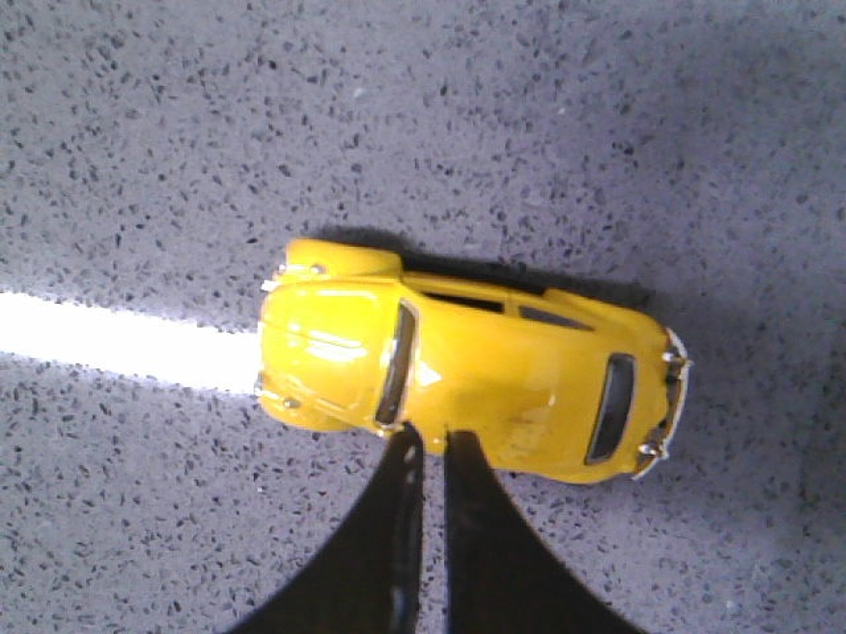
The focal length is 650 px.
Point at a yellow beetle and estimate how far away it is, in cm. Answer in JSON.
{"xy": [569, 383], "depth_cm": 14.5}
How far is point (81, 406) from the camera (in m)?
0.18
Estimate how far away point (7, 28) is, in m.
0.18
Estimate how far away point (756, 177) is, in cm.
17.9
